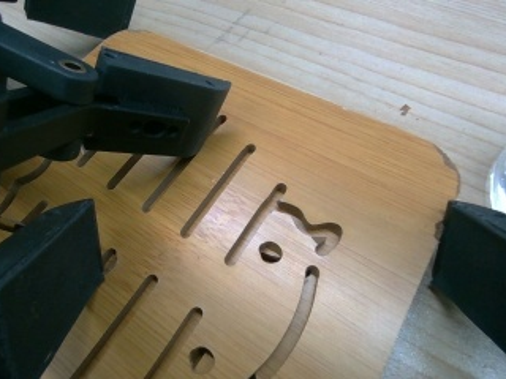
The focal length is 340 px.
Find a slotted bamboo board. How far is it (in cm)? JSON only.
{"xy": [271, 296], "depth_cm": 8.8}
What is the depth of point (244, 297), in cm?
8.9
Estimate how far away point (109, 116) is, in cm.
7.2
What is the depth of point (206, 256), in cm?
9.0
